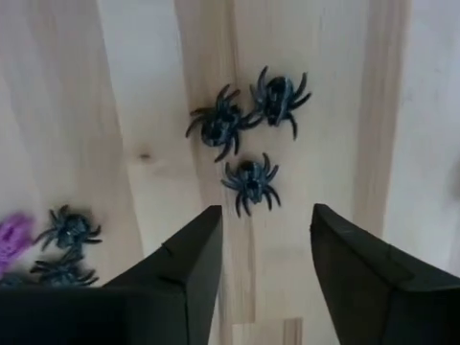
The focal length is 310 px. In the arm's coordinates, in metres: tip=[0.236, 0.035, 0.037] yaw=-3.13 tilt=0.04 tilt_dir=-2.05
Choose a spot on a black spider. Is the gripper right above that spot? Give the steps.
Black spider: pixel (252, 176)
Where the gripper would land: (263, 179)
Error right in the picture ≈ -0.005 m
Error up in the picture ≈ 0.002 m
Picture right, in the arm's axes = (cos(yaw), sin(yaw)) = (cos(-3.13), sin(-3.13)) = (-1.000, -0.012)
Picture up, in the arm's axes = (-sin(yaw), cos(yaw)) = (0.012, -1.000)
Move = error right * picture right + error up * picture up = -0.005 * (-1.000, -0.012) + 0.002 * (0.012, -1.000) = (0.005, -0.002) m
Target = tip + move = (0.236, 0.035) + (0.005, -0.002) = (0.241, 0.033) m
Length of the move = sqrt(0.005^2 + (-0.002)^2) = 0.005 m
Lined up (within 0.02 m)? 0.005 < 0.02, so yes
